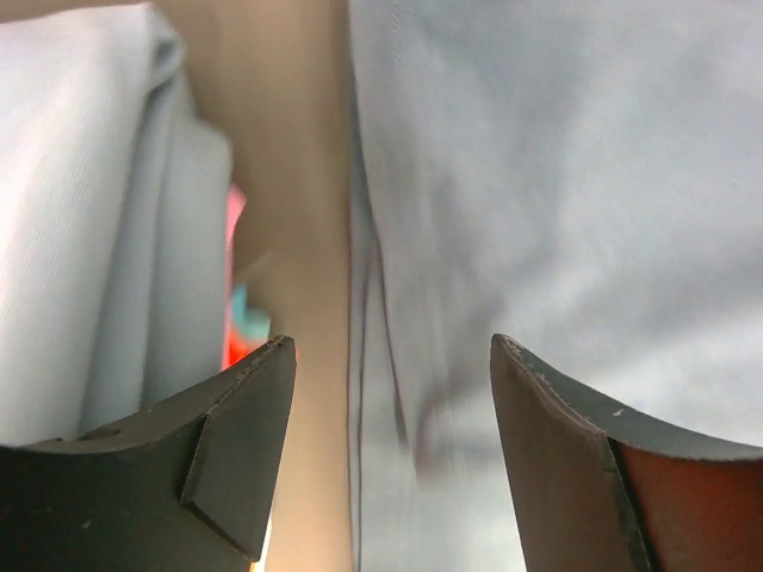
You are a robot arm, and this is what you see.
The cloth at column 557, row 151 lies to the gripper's right.
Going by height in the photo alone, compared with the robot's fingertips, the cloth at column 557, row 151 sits higher.
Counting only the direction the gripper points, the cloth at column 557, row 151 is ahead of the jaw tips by 6 cm.
